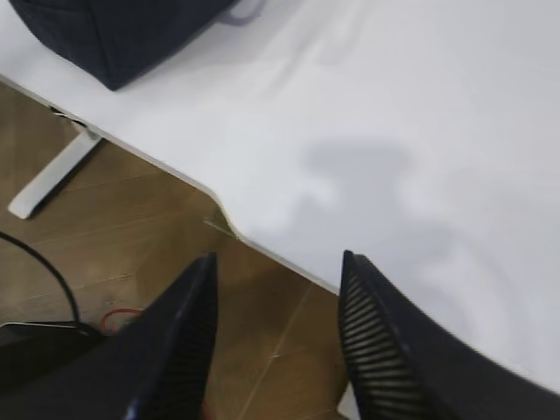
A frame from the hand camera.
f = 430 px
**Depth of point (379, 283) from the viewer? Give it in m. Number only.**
0.099

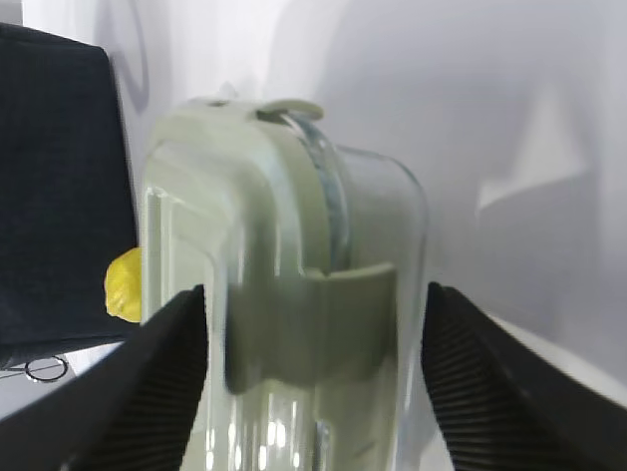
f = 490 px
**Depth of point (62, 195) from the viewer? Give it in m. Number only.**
0.348

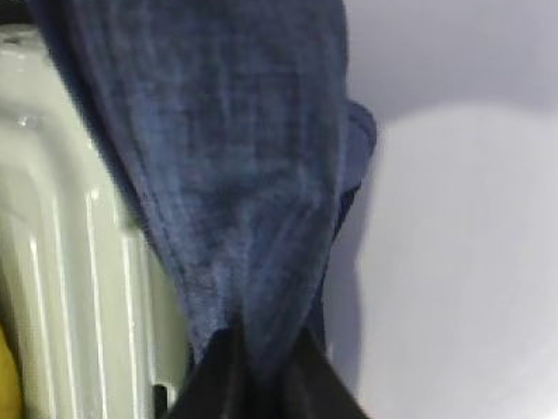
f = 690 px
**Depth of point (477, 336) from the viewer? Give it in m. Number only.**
0.175

